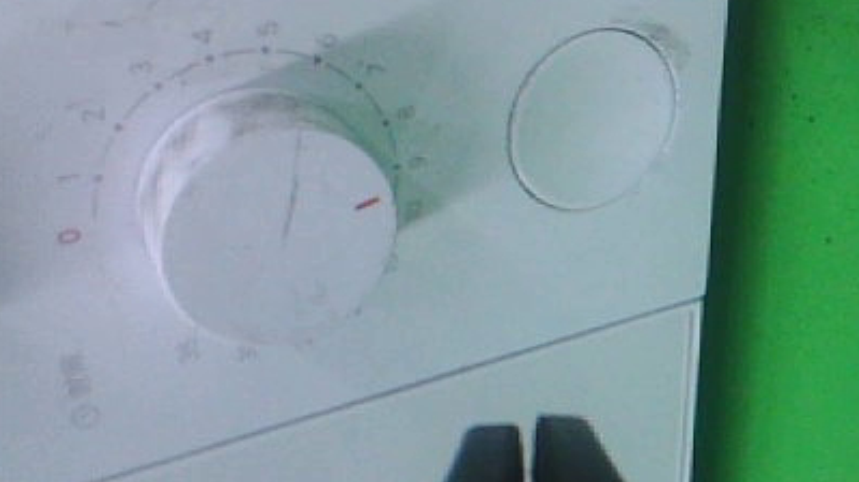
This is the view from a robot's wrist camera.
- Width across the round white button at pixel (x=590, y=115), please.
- roughly 3.4 cm
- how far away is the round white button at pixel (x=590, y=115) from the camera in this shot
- roughly 19.2 cm
